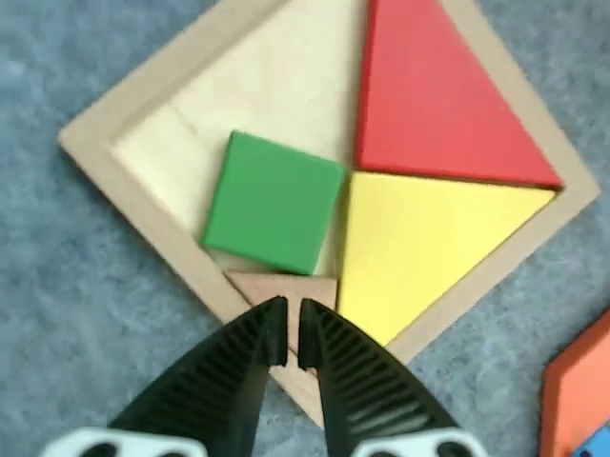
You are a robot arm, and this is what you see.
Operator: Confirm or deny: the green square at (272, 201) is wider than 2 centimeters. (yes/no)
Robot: Yes.
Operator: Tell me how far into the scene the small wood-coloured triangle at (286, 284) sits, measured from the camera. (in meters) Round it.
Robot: 0.14 meters.
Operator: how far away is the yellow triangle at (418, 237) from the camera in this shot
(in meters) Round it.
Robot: 0.14 meters.
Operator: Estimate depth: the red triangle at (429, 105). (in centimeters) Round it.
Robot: 14 centimeters.
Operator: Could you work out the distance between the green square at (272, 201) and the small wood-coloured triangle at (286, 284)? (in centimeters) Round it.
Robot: 3 centimeters.
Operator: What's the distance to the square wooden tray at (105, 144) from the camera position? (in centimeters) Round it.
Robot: 12 centimeters.
